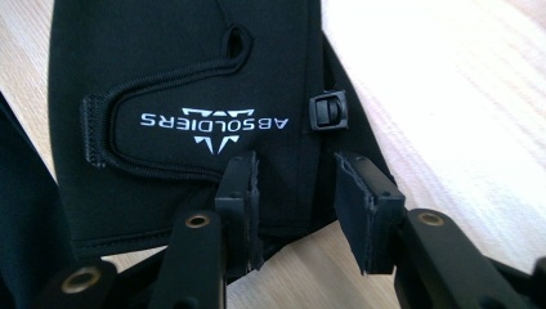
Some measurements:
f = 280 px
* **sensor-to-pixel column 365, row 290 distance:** 11.3 cm
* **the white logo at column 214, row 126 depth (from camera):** 9.6 cm
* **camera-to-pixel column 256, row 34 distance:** 10.1 cm
